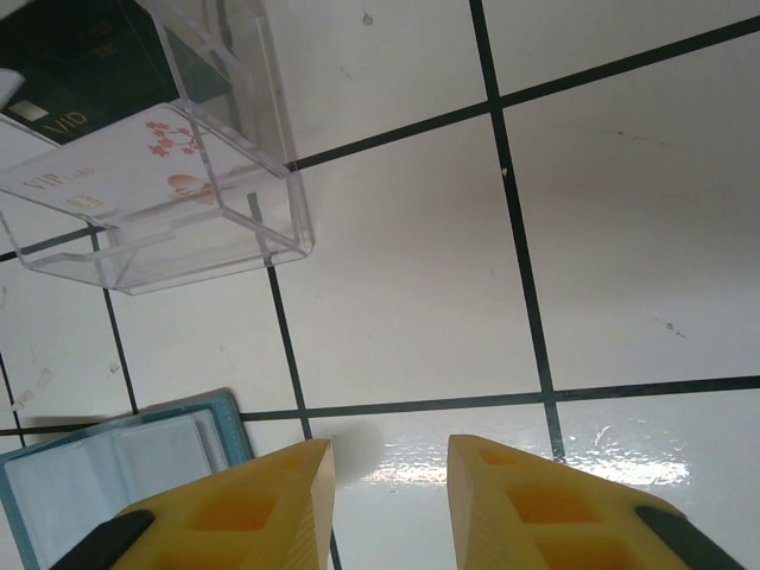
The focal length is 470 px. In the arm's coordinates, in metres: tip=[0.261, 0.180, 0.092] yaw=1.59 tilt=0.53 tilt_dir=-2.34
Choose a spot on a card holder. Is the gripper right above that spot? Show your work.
Card holder: pixel (113, 475)
Where the gripper would land: (475, 362)
Offset right in the picture ≈ -0.176 m
Offset up in the picture ≈ -0.068 m
Picture right, in the arm's axes = (cos(yaw), sin(yaw)) = (cos(1.59), sin(1.59)) = (-0.019, 1.000)
Picture up, in the arm's axes = (-sin(yaw), cos(yaw)) = (-1.000, -0.019)
Move = offset right * picture right + offset up * picture up = -0.176 * (-0.019, 1.000) + (-0.068) * (-1.000, -0.019) = (0.071, -0.175) m
Target = tip + move = (0.261, 0.180) + (0.071, -0.175) = (0.332, 0.005) m
Length of the move = sqrt(0.071^2 + (-0.175)^2) = 0.189 m
Lined up (within 0.02 m)? 0.189 >= 0.02, so no
